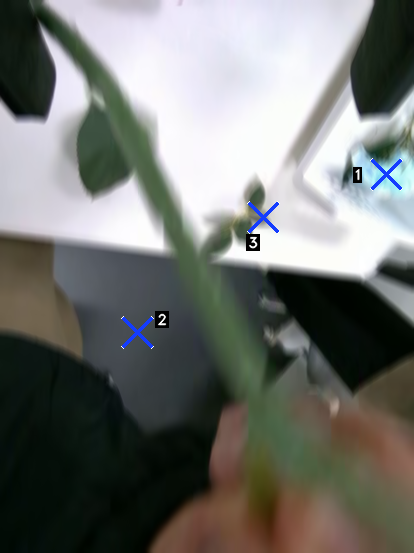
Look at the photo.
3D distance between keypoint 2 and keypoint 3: 133.0 cm
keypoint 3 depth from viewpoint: 56.7 cm
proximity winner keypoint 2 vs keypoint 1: keypoint 1
